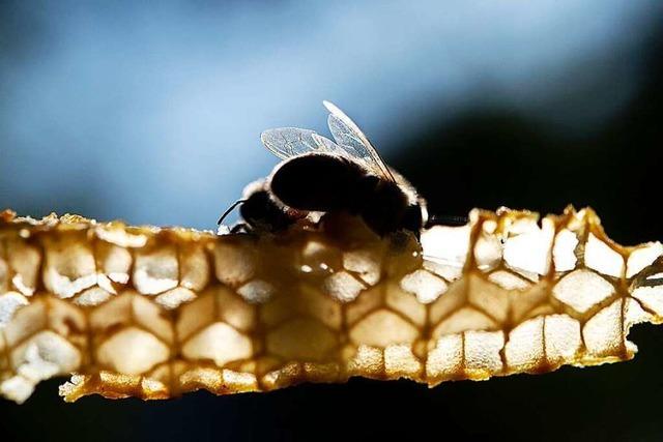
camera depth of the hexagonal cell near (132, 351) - 9.9 cm.
